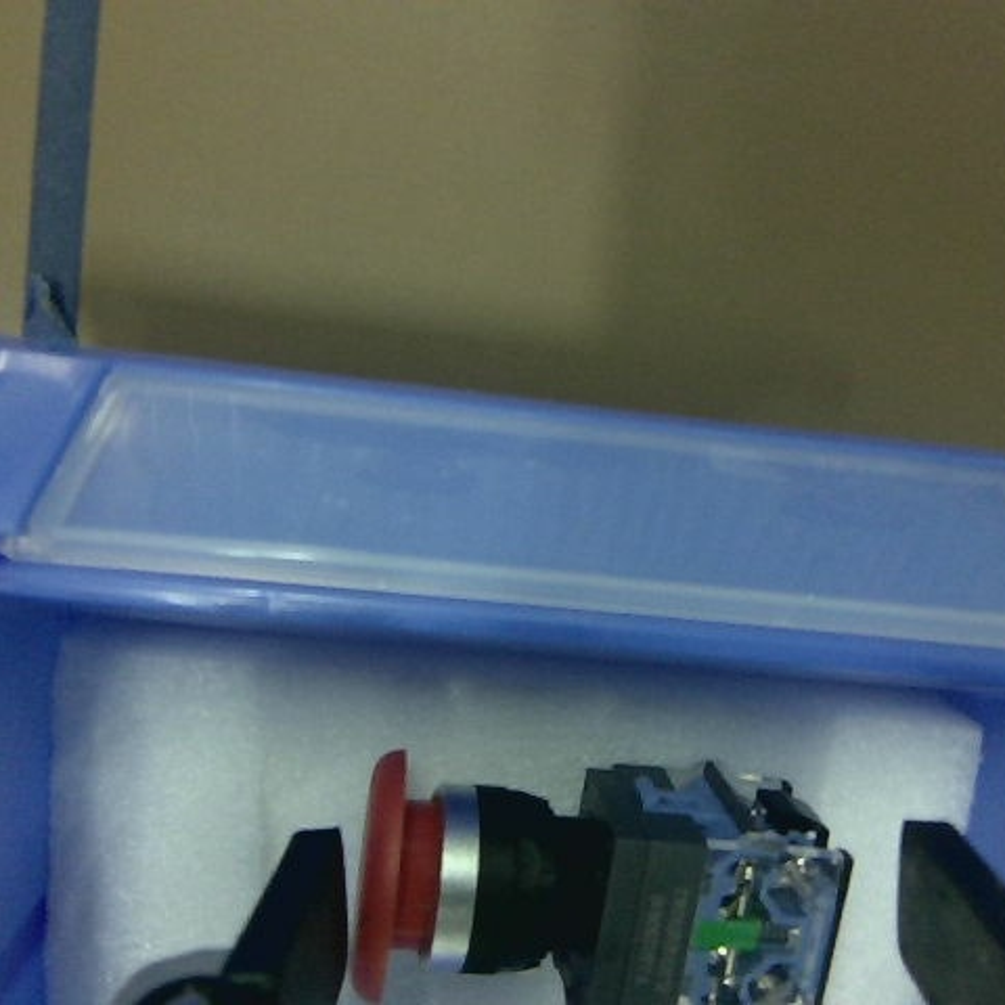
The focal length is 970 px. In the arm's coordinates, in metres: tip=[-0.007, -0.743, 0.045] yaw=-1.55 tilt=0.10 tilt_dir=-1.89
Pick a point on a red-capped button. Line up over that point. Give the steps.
Red-capped button: pixel (576, 901)
Going straight down, the gripper lands at: (615, 854)
Offset right in the picture: about -0.007 m
Offset up in the picture: about -0.005 m
Picture right, in the arm's axes = (cos(yaw), sin(yaw)) = (cos(-1.55), sin(-1.55)) = (0.021, -1.000)
Picture up, in the arm's axes = (-sin(yaw), cos(yaw)) = (1.000, 0.021)
Move = offset right * picture right + offset up * picture up = -0.007 * (0.021, -1.000) + (-0.005) * (1.000, 0.021) = (-0.005, 0.007) m
Goal = tip + move = (-0.007, -0.743) + (-0.005, 0.007) = (-0.012, -0.736) m
Length of the move = sqrt((-0.005)^2 + 0.007^2) = 0.009 m
Lined up to begin with (within 0.02 m)? 0.009 < 0.02, so yes
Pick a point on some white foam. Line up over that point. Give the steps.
White foam: pixel (179, 735)
Going straight down, the gripper lands at: (615, 854)
Offset right in the picture: about -0.076 m
Offset up in the picture: about 0.015 m
Picture right, in the arm's axes = (cos(yaw), sin(yaw)) = (cos(-1.55), sin(-1.55)) = (0.021, -1.000)
Picture up, in the arm's axes = (-sin(yaw), cos(yaw)) = (1.000, 0.021)
Move = offset right * picture right + offset up * picture up = -0.076 * (0.021, -1.000) + 0.015 * (1.000, 0.021) = (0.013, 0.076) m
Goal = tip + move = (-0.007, -0.743) + (0.013, 0.076) = (0.006, -0.667) m
Length of the move = sqrt(0.013^2 + 0.076^2) = 0.077 m
Lined up to begin with (within 0.02 m)? 0.077 >= 0.02, so no
